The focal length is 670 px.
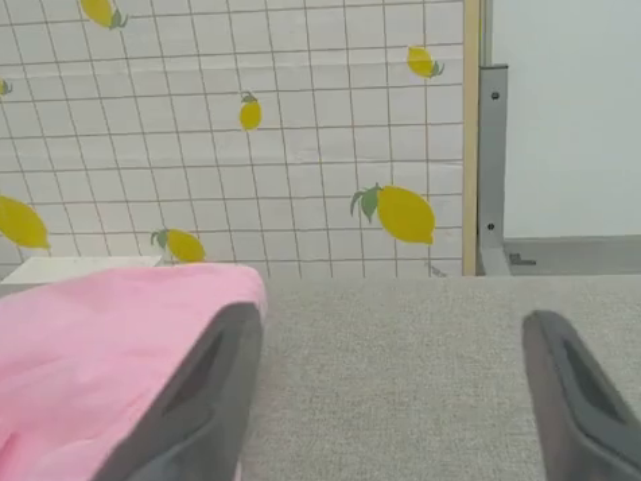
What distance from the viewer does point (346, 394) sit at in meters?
0.319

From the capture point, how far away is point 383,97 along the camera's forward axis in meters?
0.864

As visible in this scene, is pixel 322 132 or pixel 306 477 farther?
pixel 322 132

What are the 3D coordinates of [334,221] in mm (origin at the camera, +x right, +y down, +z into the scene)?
(22, -26, 950)

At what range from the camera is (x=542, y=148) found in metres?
1.023

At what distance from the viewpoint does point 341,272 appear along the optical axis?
0.981 m

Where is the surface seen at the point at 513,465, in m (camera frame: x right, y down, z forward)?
(0.078, 0.091, 0.261)

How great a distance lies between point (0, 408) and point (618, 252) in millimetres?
1015

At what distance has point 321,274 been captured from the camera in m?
0.989

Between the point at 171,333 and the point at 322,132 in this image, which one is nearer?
the point at 171,333

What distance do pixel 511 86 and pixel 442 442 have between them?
81.4 centimetres

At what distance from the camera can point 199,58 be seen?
0.885m

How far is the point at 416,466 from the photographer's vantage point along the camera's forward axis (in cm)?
26.7

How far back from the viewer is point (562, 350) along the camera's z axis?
0.307 feet

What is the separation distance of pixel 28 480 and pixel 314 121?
2.348 ft

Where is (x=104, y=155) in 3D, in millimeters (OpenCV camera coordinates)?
(-302, -119, 968)

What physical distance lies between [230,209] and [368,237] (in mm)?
201

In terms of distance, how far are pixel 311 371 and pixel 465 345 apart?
8.2 cm

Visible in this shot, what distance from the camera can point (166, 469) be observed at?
7.8 centimetres
